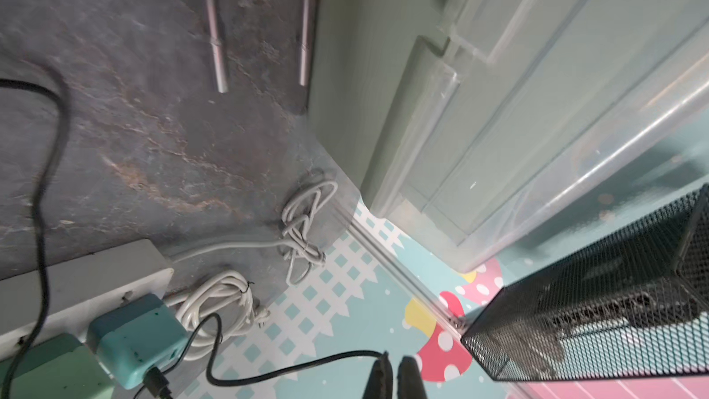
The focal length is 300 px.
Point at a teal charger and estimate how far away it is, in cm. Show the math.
Position in the image: (135, 342)
Endpoints: (114, 309), (158, 366)
Size in the image = √((158 − 114)² + (366 − 309)²) = 72 px
Actual size ≈ 4.9 cm
Distance = focal length × actual size ÷ size in the image = 300 × 4.9 ÷ 72 = 20.4 cm
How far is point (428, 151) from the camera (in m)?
0.226
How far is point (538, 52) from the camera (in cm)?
13.7
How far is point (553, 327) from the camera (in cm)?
34.6
